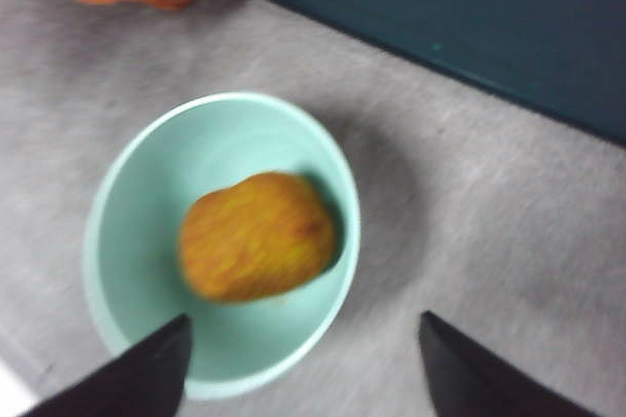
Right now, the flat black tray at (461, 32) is 173 millimeters from the gripper tips.
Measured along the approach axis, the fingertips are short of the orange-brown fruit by 75 millimeters.
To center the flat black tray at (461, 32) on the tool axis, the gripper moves 75 millimeters to the right and 73 millimeters up.
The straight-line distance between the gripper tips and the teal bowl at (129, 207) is 129 millimeters.
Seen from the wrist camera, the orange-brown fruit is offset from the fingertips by 20 millimeters to the left.
